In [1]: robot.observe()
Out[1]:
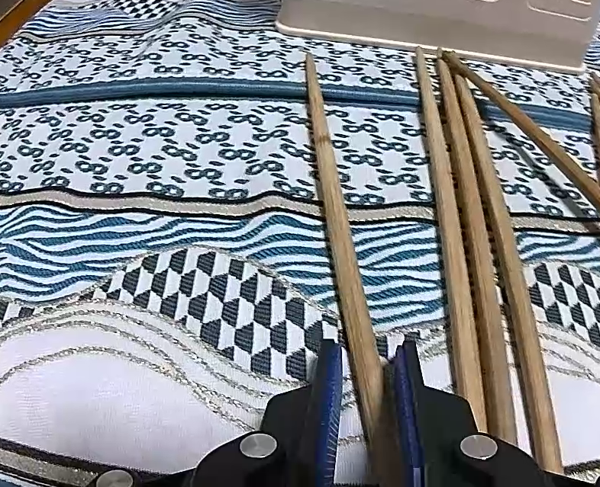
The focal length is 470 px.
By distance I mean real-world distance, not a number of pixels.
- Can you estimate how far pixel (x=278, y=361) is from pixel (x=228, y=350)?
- 1.5 cm.
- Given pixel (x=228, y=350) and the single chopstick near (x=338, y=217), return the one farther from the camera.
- The single chopstick near (x=338, y=217).
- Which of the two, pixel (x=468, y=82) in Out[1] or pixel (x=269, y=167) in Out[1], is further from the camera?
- Pixel (x=468, y=82) in Out[1].
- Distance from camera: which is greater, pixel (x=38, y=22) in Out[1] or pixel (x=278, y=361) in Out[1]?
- Pixel (x=38, y=22) in Out[1].
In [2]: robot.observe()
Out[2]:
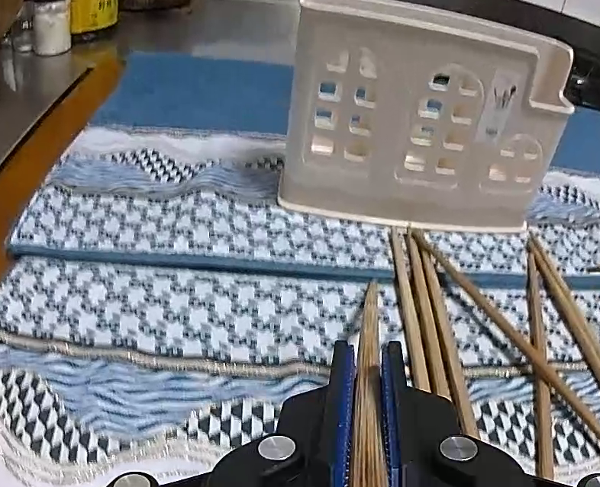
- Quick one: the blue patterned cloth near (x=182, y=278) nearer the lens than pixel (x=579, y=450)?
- Nope.
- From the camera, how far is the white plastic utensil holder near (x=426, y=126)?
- 28.0 cm.
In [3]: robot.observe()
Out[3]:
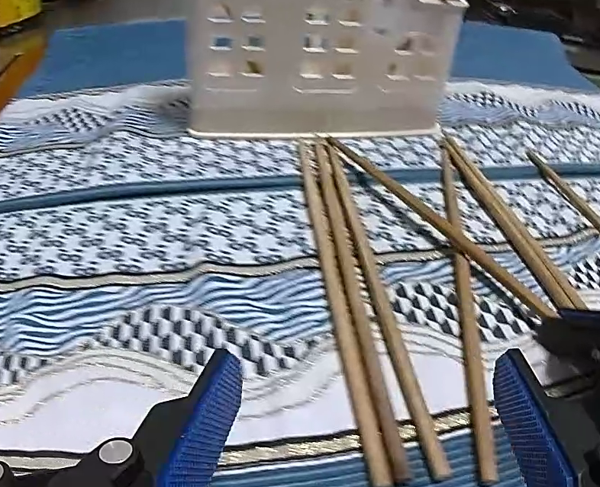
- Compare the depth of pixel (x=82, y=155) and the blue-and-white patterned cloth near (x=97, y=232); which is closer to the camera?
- The blue-and-white patterned cloth near (x=97, y=232).
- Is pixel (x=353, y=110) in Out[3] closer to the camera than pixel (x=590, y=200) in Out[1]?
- Nope.
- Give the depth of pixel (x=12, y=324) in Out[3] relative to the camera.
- 20.1 cm.
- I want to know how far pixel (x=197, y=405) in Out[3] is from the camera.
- 9.7 cm.
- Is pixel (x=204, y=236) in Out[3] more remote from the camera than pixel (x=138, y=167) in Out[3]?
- Nope.
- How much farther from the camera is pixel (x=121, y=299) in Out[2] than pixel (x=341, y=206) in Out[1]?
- 9.1 cm.
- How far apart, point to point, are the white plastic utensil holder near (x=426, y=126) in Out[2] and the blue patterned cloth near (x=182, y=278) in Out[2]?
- 17.5 cm.
